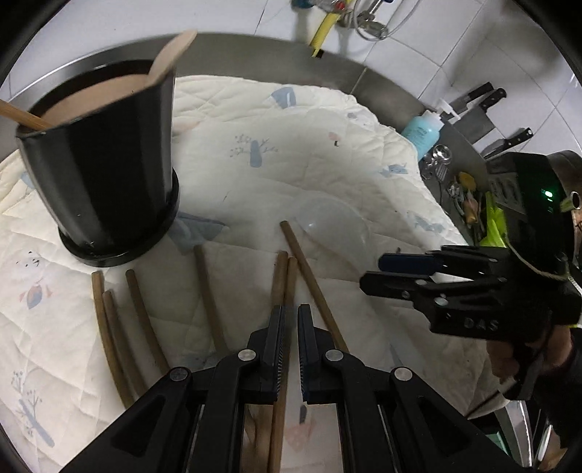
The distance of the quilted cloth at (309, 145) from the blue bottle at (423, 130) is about 266 mm.
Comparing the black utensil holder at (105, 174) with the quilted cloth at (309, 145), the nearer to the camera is the black utensil holder.
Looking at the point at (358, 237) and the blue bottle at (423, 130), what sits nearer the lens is the point at (358, 237).
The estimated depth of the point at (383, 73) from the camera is 399 mm.
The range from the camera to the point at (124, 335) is 102 mm.
